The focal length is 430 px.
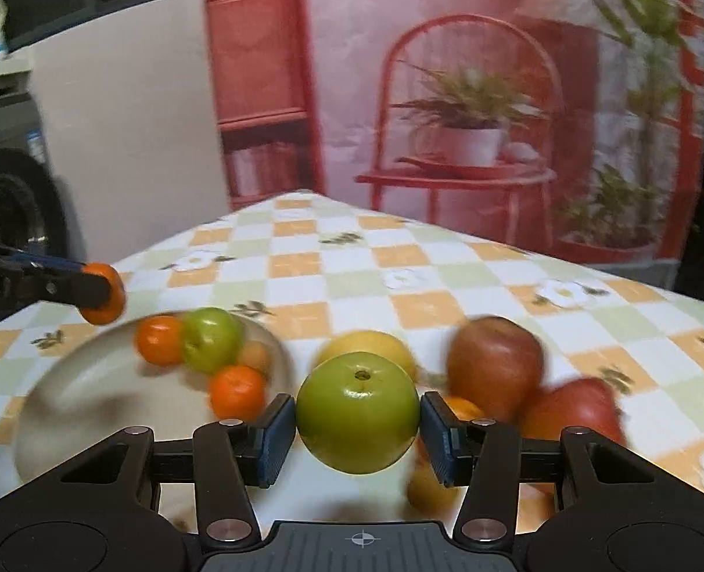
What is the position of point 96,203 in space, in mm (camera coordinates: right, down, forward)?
(-792, -262, 1160)

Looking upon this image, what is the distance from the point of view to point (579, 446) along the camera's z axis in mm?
77

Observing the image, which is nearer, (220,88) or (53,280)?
(53,280)

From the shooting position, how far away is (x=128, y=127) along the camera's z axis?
106.8cm

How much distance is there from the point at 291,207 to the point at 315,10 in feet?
1.421

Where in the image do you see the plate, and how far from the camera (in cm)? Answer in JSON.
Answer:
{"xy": [88, 407], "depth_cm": 25.8}

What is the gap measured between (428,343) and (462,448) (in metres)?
0.226

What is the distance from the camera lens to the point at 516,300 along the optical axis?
1.194ft

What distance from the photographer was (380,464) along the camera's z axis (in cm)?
13.0

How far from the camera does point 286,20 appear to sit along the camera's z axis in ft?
2.379

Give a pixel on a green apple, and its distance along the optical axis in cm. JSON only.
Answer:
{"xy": [359, 420], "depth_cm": 12.5}

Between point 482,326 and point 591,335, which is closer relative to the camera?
point 482,326

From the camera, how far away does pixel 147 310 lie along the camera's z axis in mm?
386

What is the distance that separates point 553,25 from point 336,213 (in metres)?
0.674

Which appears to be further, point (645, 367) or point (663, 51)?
point (663, 51)

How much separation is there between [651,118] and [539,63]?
353 mm

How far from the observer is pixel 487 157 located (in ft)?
2.917

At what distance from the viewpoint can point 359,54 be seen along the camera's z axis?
773 millimetres

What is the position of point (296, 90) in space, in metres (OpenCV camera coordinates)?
(-0.111, -0.389, 0.798)
